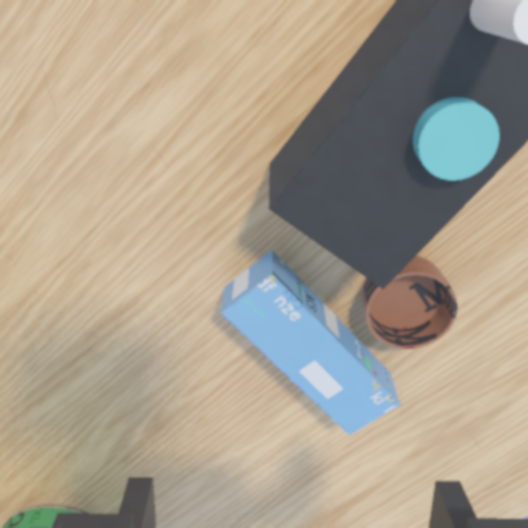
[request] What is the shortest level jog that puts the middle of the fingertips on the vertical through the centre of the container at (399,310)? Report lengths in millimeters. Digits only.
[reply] 47
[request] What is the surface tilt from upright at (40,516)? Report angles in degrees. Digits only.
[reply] 0
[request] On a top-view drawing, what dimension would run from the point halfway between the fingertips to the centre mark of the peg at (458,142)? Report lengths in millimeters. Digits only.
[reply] 88
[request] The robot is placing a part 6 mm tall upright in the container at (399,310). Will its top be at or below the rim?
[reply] Yes.
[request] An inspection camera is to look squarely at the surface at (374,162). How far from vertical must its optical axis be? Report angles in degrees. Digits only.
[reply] 0
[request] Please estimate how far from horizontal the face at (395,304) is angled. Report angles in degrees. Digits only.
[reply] 0
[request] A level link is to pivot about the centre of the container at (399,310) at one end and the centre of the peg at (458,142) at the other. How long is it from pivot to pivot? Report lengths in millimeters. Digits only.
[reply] 74
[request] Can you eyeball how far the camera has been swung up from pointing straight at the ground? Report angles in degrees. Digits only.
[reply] 27
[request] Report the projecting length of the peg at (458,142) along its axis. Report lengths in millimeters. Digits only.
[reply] 7
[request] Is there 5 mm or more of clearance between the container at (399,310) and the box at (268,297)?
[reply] Yes.
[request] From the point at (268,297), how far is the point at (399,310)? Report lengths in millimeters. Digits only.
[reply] 57
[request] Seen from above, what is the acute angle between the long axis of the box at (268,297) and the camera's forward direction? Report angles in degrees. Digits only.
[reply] 43
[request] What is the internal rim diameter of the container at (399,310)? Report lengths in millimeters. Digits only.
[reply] 31
